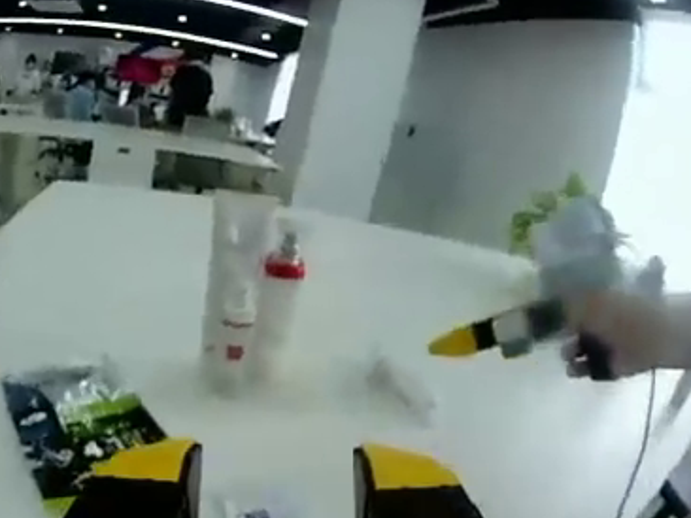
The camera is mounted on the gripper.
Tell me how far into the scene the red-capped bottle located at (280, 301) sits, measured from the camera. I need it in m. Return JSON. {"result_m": 0.37}
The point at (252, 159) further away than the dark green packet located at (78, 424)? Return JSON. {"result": true}
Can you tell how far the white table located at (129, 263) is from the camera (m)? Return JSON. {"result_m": 0.56}
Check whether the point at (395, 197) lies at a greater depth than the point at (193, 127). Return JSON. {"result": true}
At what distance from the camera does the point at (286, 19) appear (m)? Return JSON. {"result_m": 4.36}
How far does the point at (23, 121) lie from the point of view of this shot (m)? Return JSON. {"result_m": 2.11}
